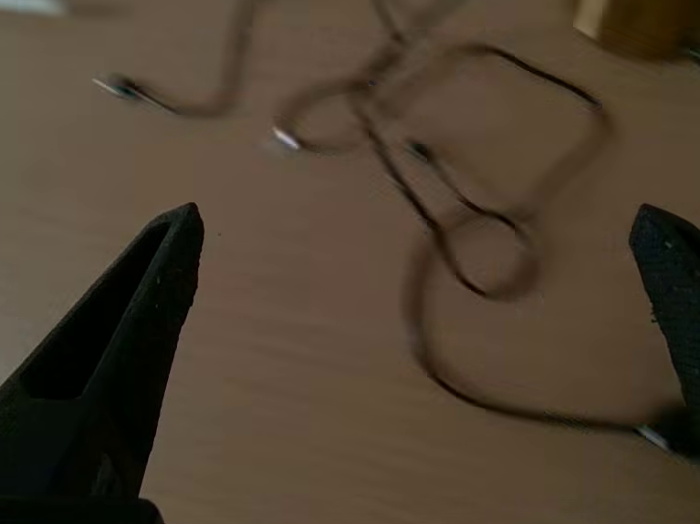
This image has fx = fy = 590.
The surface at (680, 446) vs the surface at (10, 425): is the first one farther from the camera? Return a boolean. True
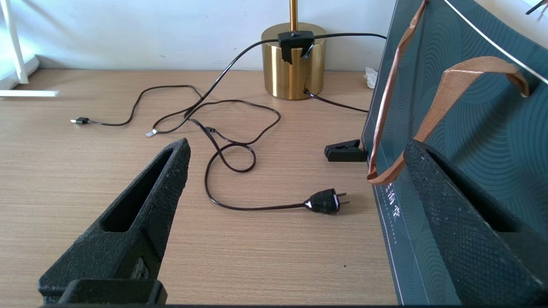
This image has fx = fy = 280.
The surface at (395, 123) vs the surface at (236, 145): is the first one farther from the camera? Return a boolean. False
